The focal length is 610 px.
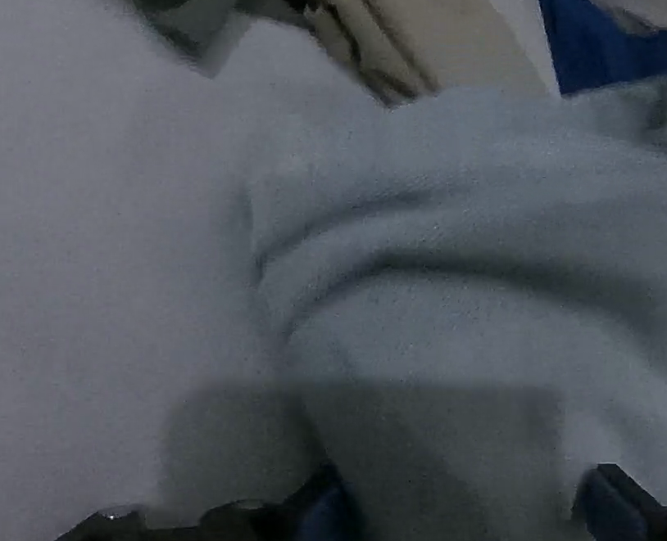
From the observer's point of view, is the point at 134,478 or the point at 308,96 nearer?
the point at 134,478

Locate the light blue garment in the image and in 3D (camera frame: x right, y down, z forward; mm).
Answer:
[501, 263], at (35, -2, 126)

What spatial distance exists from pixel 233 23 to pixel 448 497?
15.1 centimetres

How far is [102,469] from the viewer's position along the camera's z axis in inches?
4.16

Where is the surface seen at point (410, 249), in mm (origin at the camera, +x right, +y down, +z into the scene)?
(16, -4, 129)

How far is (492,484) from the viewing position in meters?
0.118

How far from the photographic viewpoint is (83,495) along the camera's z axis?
10.1 cm

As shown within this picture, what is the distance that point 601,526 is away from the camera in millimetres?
105

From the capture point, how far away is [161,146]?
5.72 inches

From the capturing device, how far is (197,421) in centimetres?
12.7

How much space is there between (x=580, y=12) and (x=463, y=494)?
704 mm

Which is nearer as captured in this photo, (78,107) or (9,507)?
(9,507)

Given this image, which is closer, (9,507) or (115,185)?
(9,507)

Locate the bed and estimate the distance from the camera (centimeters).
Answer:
[8, 224], 10.4 centimeters

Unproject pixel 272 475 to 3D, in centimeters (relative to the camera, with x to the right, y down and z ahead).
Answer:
(-1.5, 4.6, 13.6)

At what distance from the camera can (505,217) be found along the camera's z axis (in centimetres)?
12.4

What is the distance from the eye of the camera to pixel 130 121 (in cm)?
13.9

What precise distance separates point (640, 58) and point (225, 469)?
2.833 feet
